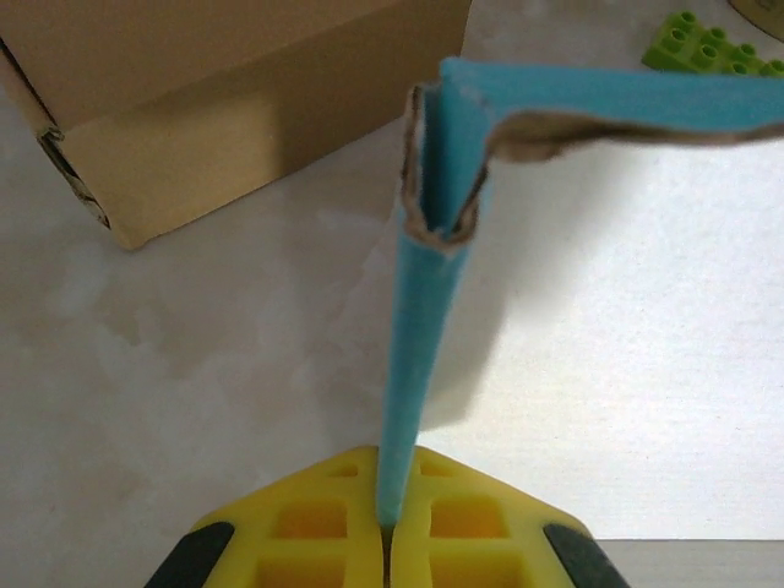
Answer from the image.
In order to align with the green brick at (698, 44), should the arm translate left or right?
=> right
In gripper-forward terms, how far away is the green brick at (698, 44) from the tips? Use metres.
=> about 0.193 metres
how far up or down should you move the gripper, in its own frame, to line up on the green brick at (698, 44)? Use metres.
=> up by 0.081 metres
